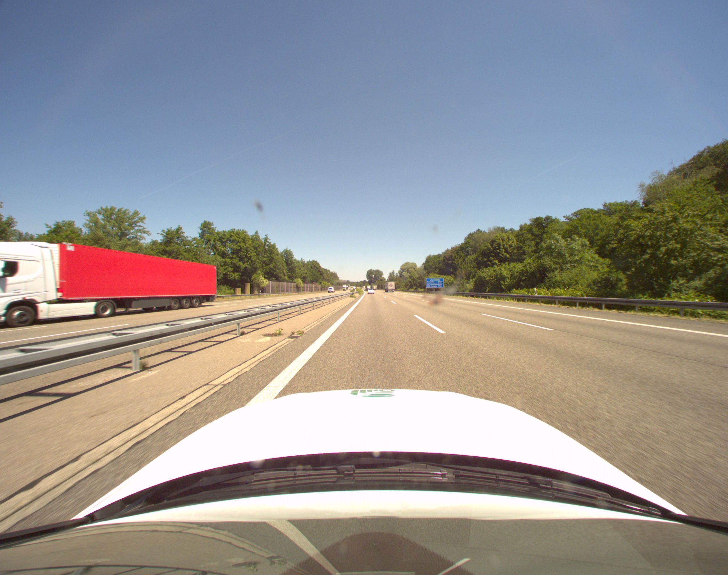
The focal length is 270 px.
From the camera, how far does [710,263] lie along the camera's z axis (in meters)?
15.5

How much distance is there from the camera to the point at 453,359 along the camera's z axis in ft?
18.7

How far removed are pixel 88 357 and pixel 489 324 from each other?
36.8 ft

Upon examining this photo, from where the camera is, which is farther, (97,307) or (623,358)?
(97,307)

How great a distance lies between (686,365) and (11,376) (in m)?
10.0

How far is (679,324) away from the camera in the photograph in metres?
9.58

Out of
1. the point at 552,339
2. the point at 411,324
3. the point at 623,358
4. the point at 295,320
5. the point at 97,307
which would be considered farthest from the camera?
the point at 97,307

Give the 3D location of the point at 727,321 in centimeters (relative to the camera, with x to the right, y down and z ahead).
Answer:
(1308, 129, 995)

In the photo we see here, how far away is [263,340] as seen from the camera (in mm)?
8304

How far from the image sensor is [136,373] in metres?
4.94

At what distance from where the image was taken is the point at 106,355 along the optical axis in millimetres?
4274

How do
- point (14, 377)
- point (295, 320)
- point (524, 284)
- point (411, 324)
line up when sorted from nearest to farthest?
point (14, 377) < point (411, 324) < point (295, 320) < point (524, 284)

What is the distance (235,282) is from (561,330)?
5877 centimetres

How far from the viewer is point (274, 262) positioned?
2758 inches

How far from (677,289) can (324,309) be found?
69.4 ft

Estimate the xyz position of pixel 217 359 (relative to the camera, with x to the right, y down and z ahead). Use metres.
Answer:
(-3.34, 1.61, 5.99)

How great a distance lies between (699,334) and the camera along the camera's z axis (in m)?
7.78

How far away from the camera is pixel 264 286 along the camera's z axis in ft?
191

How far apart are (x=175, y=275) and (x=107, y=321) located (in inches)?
312

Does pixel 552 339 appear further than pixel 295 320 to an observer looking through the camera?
No

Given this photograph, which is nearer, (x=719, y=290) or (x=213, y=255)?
(x=719, y=290)

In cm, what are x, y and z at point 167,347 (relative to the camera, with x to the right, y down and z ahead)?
(-525, 159, 709)

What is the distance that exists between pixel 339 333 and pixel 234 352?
11.4 ft
